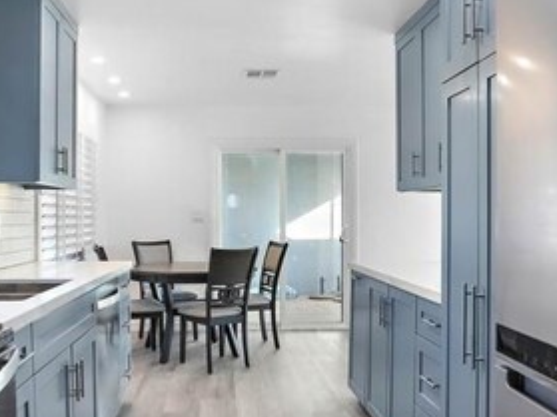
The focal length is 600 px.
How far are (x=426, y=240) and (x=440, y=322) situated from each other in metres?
4.24

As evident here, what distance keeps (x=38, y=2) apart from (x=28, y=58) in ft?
0.87

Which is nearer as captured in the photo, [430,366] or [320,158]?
[430,366]

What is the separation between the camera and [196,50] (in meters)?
4.08

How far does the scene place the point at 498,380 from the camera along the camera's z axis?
131 centimetres

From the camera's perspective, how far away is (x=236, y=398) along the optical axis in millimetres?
3866

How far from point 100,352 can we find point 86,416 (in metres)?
0.35

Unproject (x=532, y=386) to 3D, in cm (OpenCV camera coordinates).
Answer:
(49, 35, 119)

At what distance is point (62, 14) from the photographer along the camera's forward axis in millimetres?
3170

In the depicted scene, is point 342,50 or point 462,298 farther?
point 342,50

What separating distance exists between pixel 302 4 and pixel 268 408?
237 centimetres

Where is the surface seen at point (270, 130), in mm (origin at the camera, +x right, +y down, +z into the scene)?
(-95, -806, 6256)

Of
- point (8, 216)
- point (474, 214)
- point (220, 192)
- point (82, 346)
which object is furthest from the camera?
point (220, 192)

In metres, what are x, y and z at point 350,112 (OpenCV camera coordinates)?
(0.73, -0.99, 6.28)

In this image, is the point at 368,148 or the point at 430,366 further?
the point at 368,148

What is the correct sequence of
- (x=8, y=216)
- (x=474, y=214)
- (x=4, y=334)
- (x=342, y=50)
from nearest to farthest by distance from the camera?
(x=4, y=334) → (x=474, y=214) → (x=8, y=216) → (x=342, y=50)

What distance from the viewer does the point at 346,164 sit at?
20.7 feet

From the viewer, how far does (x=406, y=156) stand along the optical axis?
11.6ft

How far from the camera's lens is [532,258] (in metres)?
1.15

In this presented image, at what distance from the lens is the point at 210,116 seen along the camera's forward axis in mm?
6224

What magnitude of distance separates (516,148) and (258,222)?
513 cm

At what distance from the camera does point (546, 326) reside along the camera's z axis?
1.10 metres

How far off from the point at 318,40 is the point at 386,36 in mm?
427
